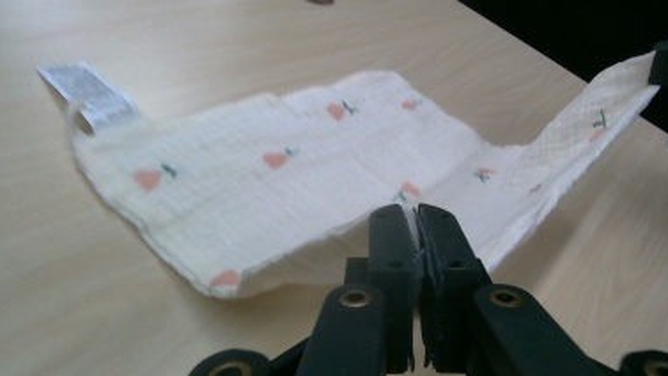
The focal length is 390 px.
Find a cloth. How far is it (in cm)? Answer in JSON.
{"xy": [248, 185], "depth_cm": 25.1}
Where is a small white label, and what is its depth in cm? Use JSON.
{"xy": [107, 110], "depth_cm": 25.9}
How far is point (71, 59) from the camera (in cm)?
28.2
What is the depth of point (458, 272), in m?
0.08
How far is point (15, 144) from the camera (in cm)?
22.4
